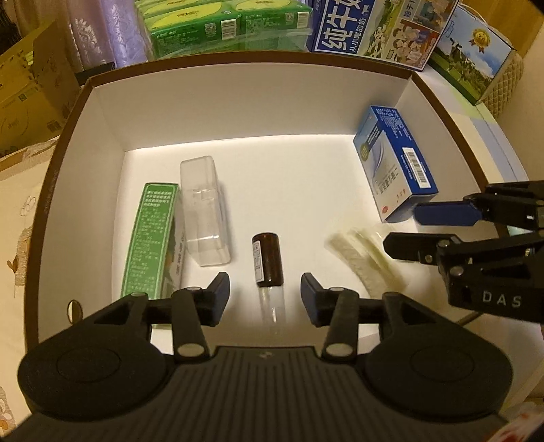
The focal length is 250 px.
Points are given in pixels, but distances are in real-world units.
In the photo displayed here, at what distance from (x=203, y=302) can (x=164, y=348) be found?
131mm

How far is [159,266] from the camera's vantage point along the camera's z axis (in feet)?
0.55

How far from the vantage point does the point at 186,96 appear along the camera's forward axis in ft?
0.73

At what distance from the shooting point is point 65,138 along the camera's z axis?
0.474 feet

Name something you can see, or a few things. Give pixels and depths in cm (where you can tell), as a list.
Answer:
- green carton (149,238): 17.4 cm
- blue carton (394,162): 22.4 cm
- brown spray bottle (267,264)
- clear plastic case (203,210)
- clip (364,258): 24.3 cm
- brown-rimmed white box (237,112): 25.5 cm

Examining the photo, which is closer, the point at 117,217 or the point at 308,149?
the point at 117,217

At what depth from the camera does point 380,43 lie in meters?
0.38

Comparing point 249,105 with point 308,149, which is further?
point 308,149

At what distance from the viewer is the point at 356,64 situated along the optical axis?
213 millimetres

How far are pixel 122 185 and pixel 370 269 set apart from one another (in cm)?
28.4

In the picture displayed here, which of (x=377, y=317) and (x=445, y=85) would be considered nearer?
(x=377, y=317)

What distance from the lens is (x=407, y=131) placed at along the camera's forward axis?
0.785 feet

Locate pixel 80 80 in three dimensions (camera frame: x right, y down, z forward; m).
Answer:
(-1.047, -0.763, 0.986)

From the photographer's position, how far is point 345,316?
7.8 cm

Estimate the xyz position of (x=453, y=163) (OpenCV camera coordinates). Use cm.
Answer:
(18.2, -5.0, 19.3)

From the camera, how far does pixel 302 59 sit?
0.672 ft

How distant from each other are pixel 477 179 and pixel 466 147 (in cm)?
3.2
